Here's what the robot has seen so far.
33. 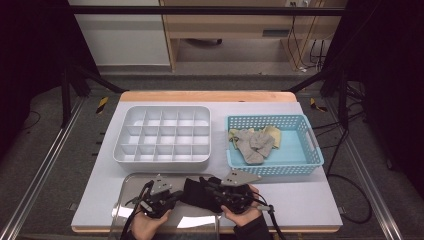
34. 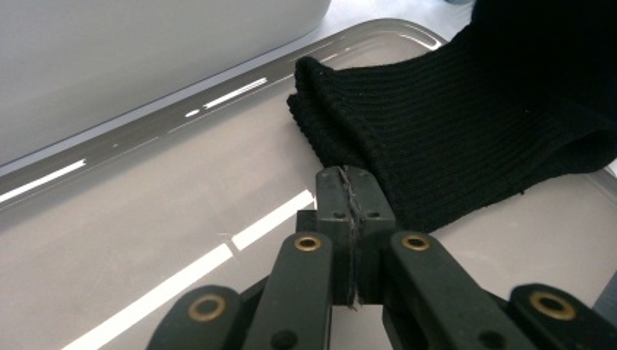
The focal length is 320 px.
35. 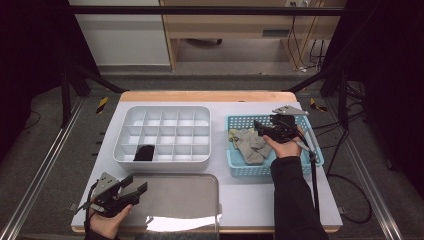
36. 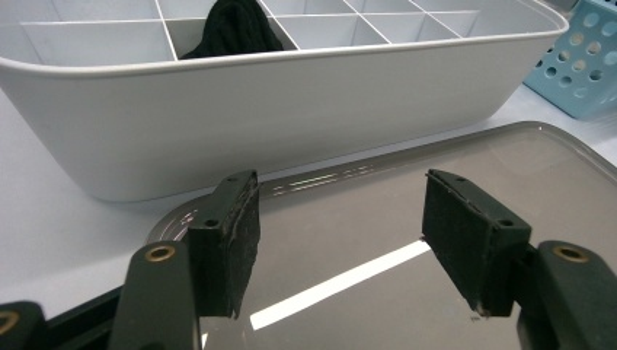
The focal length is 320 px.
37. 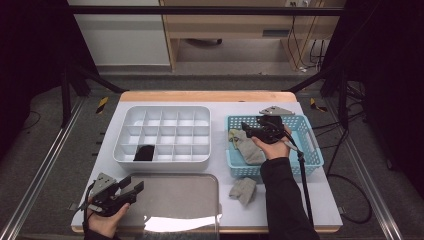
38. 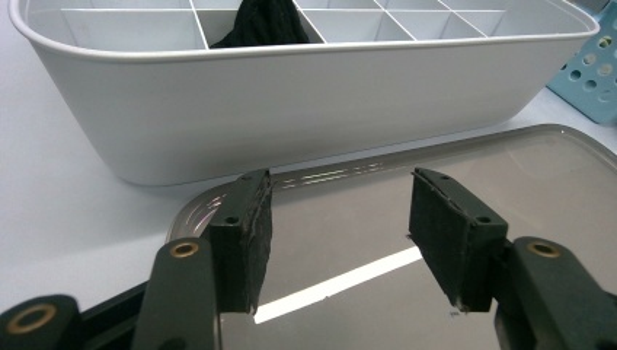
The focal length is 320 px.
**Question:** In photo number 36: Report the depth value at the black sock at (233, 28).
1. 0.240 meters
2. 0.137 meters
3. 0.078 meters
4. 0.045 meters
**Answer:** 2.

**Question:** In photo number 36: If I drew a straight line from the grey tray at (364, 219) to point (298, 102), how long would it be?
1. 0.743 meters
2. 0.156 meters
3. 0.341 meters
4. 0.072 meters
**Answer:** 4.

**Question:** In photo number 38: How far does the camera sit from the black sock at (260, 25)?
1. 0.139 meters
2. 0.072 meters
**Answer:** 1.

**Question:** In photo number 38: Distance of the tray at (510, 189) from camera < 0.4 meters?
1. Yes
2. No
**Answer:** 1.

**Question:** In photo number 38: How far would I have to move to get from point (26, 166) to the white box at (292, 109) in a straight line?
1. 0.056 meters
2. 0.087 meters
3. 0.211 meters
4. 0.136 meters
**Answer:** 4.

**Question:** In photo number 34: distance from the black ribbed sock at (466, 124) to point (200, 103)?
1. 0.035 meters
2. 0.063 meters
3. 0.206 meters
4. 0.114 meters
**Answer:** 4.

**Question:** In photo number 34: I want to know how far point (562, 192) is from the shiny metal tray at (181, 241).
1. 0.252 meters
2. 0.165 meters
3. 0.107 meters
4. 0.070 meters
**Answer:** 2.

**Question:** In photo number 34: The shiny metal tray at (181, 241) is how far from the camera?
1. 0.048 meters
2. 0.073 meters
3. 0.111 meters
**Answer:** 3.

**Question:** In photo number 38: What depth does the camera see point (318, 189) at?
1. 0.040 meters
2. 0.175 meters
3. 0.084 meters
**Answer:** 2.

